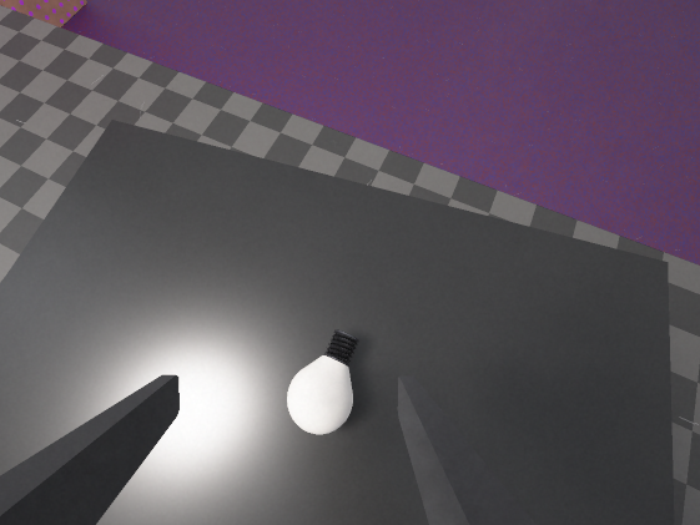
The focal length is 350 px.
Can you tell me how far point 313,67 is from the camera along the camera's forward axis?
112.8 cm

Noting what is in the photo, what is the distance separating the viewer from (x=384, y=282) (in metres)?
0.250

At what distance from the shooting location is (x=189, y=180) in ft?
0.902

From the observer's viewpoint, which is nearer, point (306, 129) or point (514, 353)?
point (514, 353)

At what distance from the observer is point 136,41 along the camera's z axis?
1.159 meters

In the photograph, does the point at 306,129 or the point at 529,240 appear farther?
the point at 306,129

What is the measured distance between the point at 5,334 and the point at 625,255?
439mm

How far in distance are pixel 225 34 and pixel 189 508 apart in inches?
54.96

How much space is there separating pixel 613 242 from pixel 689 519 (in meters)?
0.167

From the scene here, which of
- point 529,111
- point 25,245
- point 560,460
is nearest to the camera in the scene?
point 560,460

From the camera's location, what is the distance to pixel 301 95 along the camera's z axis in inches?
42.83

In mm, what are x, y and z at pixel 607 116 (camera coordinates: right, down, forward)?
(768, -439, 1076)

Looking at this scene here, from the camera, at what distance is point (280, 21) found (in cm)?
120.0

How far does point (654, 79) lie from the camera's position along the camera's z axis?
1.129m

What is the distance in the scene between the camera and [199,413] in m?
0.218

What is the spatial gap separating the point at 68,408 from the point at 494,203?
0.327 meters

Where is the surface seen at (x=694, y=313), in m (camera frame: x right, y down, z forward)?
(0.231, 0.034, 0.248)
